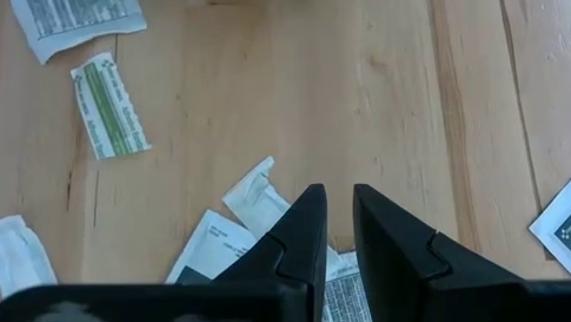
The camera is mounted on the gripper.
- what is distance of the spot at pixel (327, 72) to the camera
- roughly 19.6 cm
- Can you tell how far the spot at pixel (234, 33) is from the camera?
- roughly 19.8 cm
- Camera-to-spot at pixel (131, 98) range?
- roughly 19.2 cm
